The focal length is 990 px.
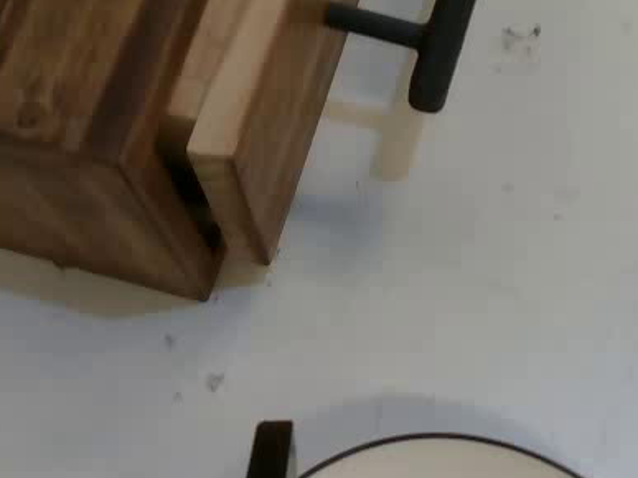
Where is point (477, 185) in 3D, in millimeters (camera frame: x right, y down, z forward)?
(71, -24, 446)

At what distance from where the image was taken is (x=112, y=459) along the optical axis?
16.40 inches

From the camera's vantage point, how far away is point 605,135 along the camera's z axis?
17.66 inches

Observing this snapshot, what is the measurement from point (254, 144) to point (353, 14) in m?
0.084

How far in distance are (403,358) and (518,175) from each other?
0.324 ft

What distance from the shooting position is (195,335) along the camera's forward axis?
433 millimetres

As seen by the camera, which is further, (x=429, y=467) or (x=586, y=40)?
(x=586, y=40)

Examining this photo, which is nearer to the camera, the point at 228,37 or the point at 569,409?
the point at 228,37

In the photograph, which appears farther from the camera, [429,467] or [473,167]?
[473,167]

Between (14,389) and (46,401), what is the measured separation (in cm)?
1.6

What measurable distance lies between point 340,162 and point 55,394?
0.532 feet

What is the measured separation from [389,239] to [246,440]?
0.108 metres

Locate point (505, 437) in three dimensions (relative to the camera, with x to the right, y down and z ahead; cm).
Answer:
(7.6, 8.1, 40.4)

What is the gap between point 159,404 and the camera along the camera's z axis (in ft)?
1.389

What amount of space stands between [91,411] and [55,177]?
0.129m

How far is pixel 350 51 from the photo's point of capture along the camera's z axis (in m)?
0.476

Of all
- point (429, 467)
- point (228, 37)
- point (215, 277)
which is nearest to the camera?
point (228, 37)

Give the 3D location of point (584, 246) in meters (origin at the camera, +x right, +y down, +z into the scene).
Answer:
(0.115, 0.003, 0.431)

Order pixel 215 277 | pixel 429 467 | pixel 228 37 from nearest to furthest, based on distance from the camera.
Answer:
1. pixel 228 37
2. pixel 429 467
3. pixel 215 277

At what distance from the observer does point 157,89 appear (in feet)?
1.075

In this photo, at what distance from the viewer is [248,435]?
0.415 metres

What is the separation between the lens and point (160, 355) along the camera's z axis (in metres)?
0.431

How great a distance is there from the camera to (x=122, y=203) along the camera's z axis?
0.341m
